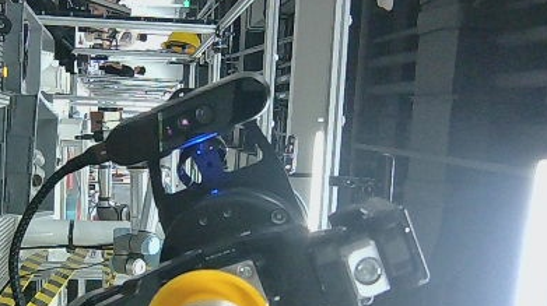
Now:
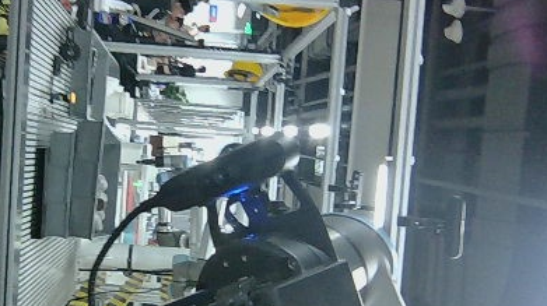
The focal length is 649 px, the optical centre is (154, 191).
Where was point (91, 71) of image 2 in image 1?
[24, 45]
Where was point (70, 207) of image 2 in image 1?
[5, 184]
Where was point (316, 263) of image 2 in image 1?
moved
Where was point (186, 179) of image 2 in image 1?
moved
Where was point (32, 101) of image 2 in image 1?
out of view
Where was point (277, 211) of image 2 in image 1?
moved
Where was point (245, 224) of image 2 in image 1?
moved
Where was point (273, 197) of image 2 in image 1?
moved
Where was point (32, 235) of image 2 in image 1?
out of view
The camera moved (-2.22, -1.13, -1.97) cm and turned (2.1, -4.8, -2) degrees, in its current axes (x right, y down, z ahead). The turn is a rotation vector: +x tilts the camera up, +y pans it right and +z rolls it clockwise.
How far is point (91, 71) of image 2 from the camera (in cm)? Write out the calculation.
Same point in image 1: (24, 45)
Lens distortion: small
With the camera's turn undone = (24, 45) rotated by (-2.1, 4.8, 2) degrees = (85, 68)
Parallax in x = 85 - 91 = -6 px, too small to triangulate
Estimated depth: about 238.0 cm
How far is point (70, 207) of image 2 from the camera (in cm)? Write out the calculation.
Same point in image 1: (5, 184)
Lens distortion: small
With the camera's turn undone = (5, 184) rotated by (-2.1, 4.8, 2) degrees = (61, 204)
Parallax in x = 61 - 70 = -9 px, too small to triangulate
Estimated depth: about 204.4 cm
